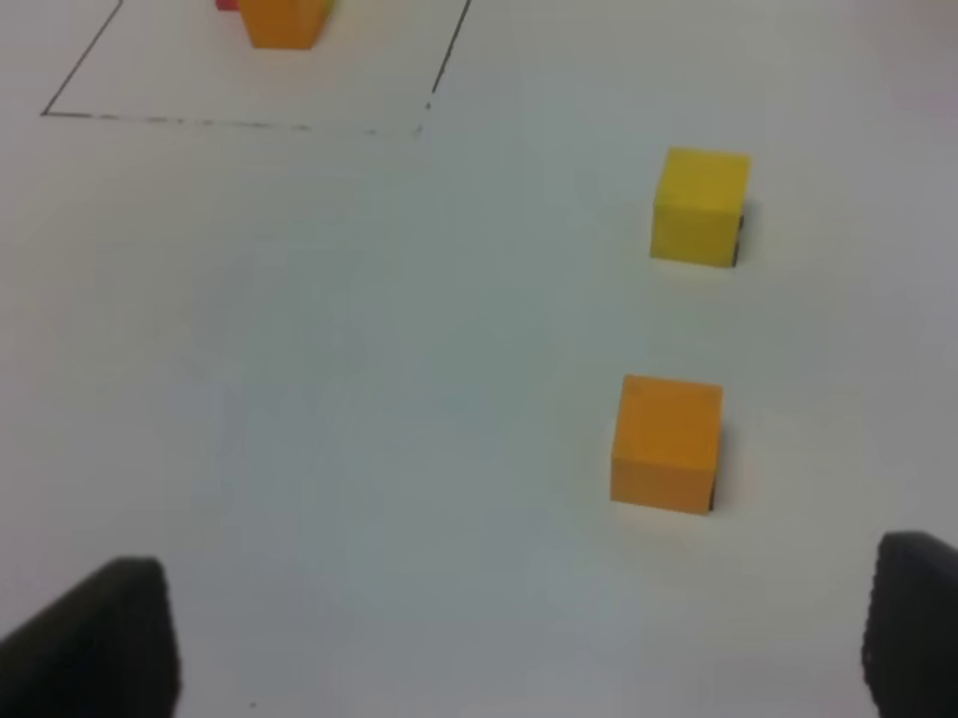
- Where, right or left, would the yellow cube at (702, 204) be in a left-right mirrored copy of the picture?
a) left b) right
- a
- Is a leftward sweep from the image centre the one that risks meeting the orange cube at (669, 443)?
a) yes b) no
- b
